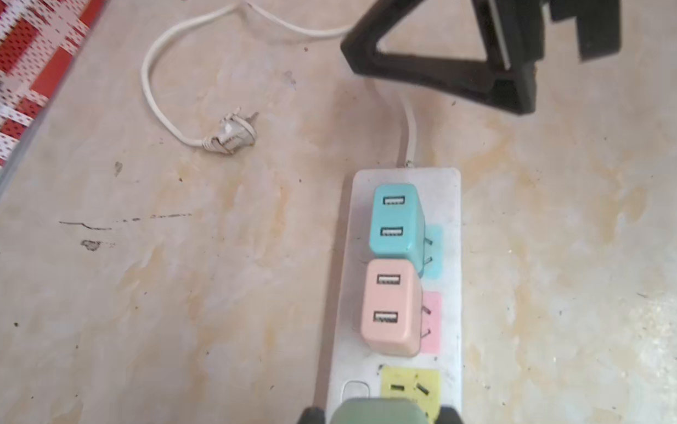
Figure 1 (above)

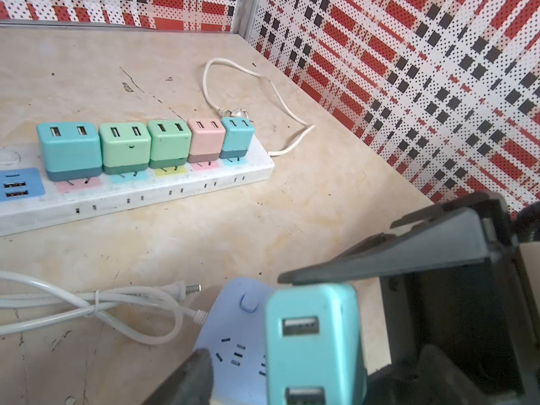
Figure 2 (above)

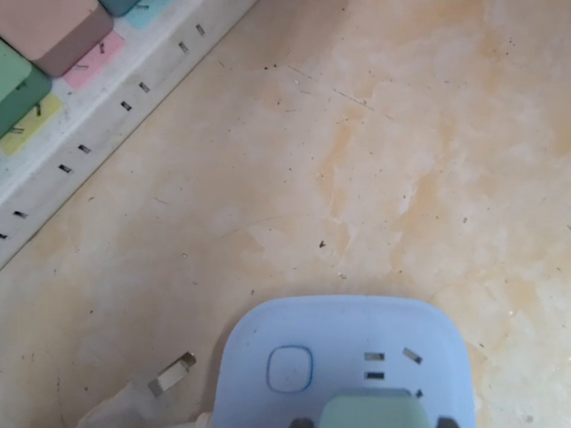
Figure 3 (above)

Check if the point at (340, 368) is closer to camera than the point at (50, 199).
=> yes
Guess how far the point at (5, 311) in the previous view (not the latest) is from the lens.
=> About 0.249 m from the camera.
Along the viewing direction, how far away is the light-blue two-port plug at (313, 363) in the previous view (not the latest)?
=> About 0.080 m from the camera.
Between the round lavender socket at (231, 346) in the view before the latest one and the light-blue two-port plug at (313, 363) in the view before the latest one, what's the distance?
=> About 0.186 m, straight-line.
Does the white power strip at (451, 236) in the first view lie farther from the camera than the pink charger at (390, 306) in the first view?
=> yes
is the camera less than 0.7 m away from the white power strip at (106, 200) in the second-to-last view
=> yes
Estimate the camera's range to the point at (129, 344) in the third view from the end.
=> Looks like 0.310 m.
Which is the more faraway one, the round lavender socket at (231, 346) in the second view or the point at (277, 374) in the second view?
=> Farther: the round lavender socket at (231, 346) in the second view
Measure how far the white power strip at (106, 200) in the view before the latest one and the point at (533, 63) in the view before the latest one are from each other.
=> I get 0.693 m.
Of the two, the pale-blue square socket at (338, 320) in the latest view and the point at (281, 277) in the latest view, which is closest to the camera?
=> The pale-blue square socket at (338, 320) in the latest view is the nearer one.
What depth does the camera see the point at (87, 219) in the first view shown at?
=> The point at (87, 219) in the first view shown sits about 0.383 m away.
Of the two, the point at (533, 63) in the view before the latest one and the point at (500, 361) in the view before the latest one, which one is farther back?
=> The point at (533, 63) in the view before the latest one is further.
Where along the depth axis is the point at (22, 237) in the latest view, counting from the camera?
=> Roughly 0.238 m from the viewpoint.
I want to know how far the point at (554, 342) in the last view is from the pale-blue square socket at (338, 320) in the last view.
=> roughly 0.095 m
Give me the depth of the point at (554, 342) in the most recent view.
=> Roughly 0.151 m from the viewpoint.
